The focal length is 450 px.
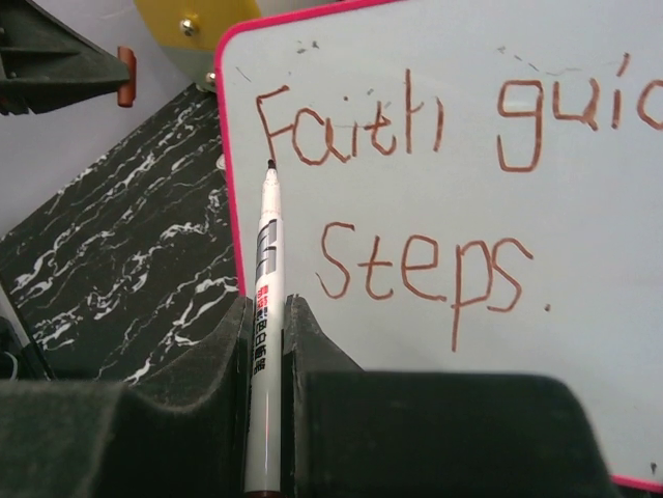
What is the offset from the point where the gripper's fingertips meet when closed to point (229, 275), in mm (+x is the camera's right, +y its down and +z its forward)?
(-93, 10, 342)

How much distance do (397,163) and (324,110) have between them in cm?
5.8

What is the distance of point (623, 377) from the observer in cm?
27.2

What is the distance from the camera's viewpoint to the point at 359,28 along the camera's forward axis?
273mm

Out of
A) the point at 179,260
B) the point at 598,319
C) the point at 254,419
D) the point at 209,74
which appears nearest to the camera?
the point at 254,419

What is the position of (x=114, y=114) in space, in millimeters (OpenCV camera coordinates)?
(-361, -223, 718)

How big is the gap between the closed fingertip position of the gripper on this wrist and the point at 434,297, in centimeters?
17.4

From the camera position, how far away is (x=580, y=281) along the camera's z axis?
267 millimetres

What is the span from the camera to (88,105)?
684mm

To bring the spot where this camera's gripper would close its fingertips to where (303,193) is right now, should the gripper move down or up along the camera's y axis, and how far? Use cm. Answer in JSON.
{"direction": "up", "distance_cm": 5.8}

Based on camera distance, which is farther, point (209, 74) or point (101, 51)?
point (209, 74)

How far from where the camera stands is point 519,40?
0.248m

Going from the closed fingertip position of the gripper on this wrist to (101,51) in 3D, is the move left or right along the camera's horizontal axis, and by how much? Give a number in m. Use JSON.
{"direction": "left", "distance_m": 0.141}

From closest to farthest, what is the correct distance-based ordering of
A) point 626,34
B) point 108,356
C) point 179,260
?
point 626,34
point 108,356
point 179,260

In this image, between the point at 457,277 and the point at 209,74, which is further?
the point at 209,74

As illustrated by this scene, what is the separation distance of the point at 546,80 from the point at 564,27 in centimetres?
2.6

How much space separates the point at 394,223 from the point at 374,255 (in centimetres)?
2.6

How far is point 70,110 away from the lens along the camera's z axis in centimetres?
66.7

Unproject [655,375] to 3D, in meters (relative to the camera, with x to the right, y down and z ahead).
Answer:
(0.182, 0.071, 0.267)

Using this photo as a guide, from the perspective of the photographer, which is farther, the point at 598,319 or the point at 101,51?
the point at 101,51

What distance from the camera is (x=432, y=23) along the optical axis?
260 millimetres

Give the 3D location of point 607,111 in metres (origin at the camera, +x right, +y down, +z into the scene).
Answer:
(0.142, -0.071, 0.243)

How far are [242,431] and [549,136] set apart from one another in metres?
0.230

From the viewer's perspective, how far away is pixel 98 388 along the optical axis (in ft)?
0.105

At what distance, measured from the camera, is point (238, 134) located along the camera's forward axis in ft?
1.042

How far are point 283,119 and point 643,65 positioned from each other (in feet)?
0.654

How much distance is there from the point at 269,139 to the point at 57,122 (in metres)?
0.534
